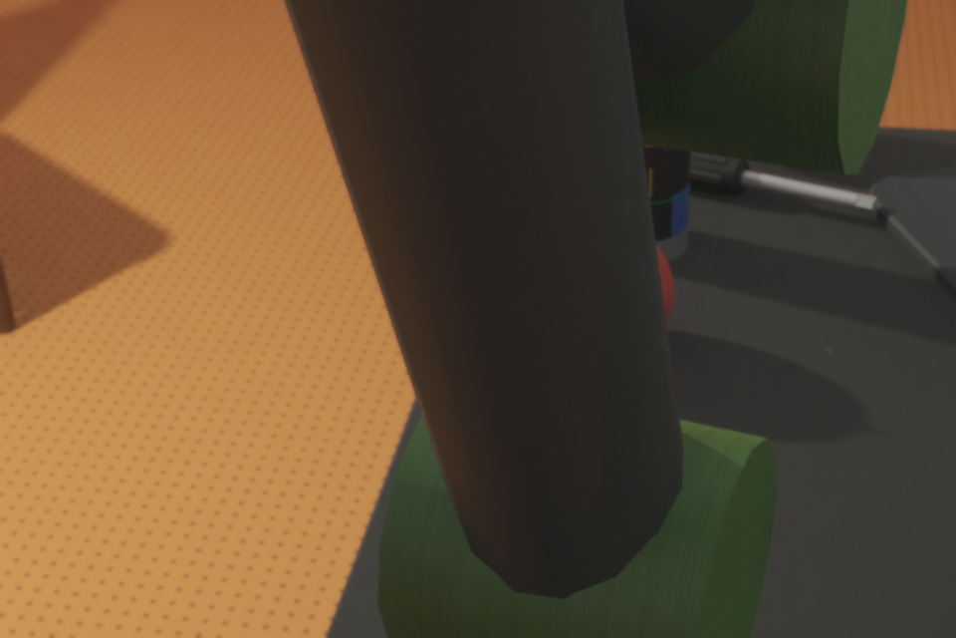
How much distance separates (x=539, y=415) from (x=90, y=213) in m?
2.269

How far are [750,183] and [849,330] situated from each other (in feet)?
0.470

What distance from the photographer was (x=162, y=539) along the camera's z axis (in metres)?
1.922

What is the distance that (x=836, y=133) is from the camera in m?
0.432

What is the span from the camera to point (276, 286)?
2.395 metres

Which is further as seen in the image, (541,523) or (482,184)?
(541,523)

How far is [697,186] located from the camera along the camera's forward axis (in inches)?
38.39

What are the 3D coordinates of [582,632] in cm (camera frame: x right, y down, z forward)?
(3.1, 9.3, 50.0)

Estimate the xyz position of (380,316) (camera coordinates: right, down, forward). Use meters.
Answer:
(-0.134, -0.003, 2.315)

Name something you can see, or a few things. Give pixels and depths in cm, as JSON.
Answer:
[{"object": "screwdriver", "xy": [741, 177], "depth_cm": 96.2}]

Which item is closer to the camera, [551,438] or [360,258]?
[551,438]

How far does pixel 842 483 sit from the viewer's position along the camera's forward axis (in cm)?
74.4

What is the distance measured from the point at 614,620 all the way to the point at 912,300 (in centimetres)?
43.2

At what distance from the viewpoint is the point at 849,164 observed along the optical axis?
0.457m

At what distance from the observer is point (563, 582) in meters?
0.492

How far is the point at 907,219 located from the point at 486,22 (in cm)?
63.7

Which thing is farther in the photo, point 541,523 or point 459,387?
point 541,523

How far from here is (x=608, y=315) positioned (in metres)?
0.412
